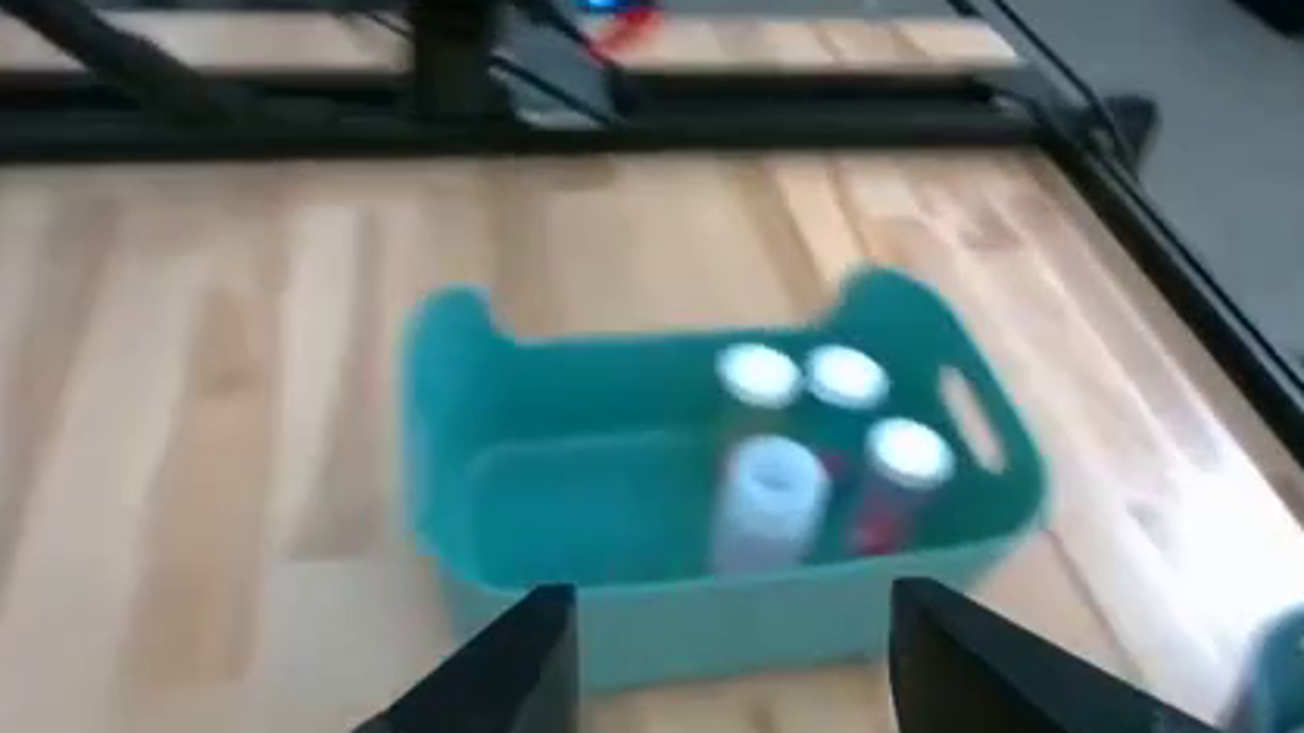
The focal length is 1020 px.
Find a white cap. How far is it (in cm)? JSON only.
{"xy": [846, 378], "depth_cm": 37.2}
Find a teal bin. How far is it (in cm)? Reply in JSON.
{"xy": [563, 425], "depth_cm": 41.2}
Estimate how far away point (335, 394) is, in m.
0.431
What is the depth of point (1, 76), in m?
0.557
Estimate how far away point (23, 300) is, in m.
0.458
